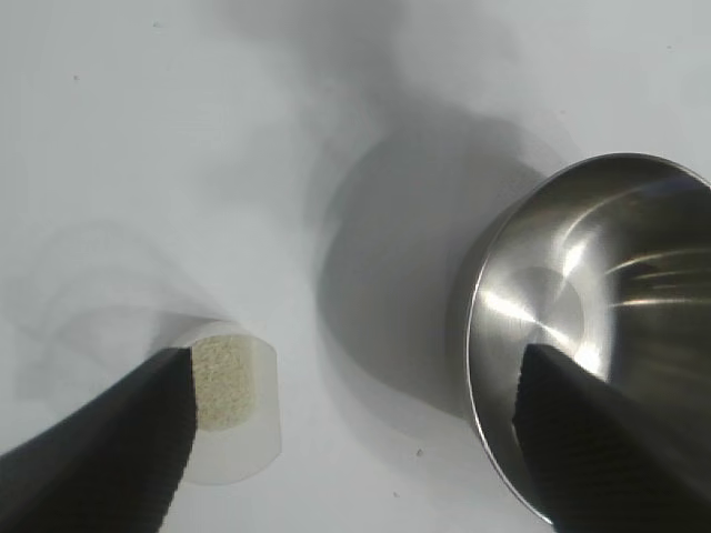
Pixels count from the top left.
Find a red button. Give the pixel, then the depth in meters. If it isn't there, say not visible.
not visible
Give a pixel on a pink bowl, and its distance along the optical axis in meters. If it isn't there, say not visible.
not visible
